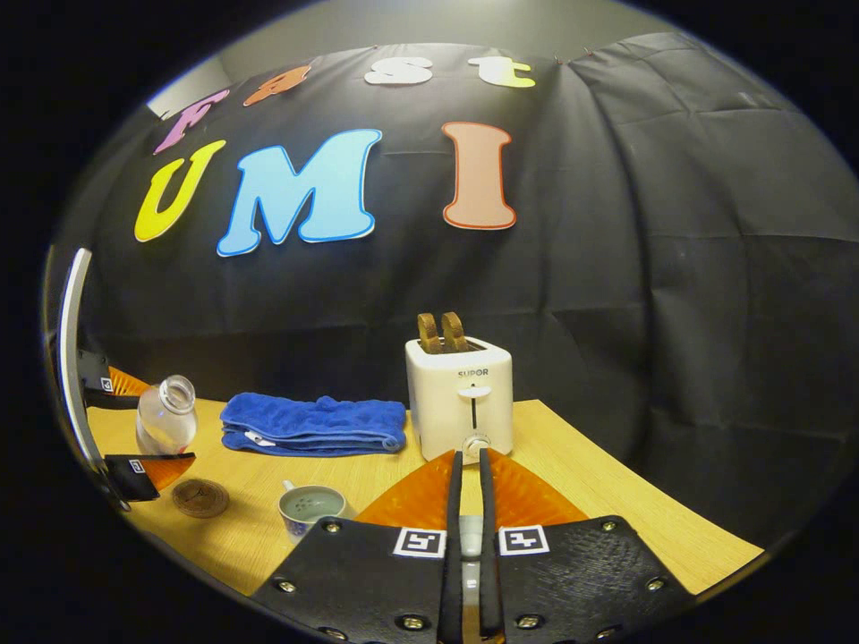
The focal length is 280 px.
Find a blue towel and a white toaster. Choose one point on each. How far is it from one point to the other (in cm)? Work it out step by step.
Blue towel: pixel (325, 427), depth ~ 36.9 cm
White toaster: pixel (460, 383), depth ~ 31.0 cm
Difference in the image plane ~ 23.0 cm
Depth difference = 36.9 - 31.0 = 5.9 cm
Straight-line distance = sqrt(difference in the image plane**2 + depth difference**2) = sqrt(23.0**2 + 5.9**2) = 23.7 cm
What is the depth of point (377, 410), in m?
0.467
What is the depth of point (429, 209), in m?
0.517
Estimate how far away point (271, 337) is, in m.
0.460
